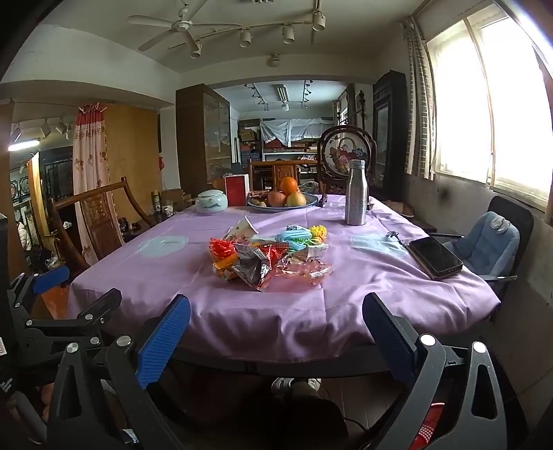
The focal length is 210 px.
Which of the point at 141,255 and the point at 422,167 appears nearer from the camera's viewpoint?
the point at 141,255

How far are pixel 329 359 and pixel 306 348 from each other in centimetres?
4.7

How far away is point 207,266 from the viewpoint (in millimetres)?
397

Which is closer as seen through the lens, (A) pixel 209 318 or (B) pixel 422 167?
(A) pixel 209 318

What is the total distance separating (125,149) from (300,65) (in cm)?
211.0

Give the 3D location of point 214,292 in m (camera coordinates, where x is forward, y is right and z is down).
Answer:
(0.311, -0.098, 0.088)

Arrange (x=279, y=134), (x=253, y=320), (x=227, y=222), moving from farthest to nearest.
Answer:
(x=279, y=134), (x=227, y=222), (x=253, y=320)

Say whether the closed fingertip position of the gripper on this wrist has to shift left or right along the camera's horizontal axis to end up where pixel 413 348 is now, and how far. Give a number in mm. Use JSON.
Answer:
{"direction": "right", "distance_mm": 53}

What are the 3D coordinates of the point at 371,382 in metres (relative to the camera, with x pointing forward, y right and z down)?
(0.725, 0.419, 0.664)

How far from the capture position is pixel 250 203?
33.29 inches

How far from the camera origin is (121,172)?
1.617 metres

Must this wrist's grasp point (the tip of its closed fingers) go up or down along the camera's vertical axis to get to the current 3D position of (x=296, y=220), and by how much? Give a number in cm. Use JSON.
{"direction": "up", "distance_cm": 8.3}

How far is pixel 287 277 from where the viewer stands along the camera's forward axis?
0.343 m

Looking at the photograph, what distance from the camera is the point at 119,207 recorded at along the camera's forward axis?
162.1 centimetres

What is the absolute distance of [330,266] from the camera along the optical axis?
33.4 centimetres

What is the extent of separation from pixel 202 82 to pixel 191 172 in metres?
1.183

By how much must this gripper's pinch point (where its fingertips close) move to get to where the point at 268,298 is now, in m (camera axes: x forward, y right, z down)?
(0.165, -0.016, 0.054)

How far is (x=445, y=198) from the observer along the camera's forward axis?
3.570 ft

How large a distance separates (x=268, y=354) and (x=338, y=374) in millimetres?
125

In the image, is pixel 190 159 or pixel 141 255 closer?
pixel 141 255

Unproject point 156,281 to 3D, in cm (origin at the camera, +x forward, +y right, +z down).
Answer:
(34.0, -22.5, 8.5)

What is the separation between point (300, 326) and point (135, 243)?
1.733 feet

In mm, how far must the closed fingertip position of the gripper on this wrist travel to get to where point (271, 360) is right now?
163

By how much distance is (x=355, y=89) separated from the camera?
243.5cm

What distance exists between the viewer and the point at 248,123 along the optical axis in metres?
4.160

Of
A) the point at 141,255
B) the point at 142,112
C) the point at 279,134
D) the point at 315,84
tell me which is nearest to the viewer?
the point at 141,255

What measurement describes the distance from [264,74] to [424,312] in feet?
8.645
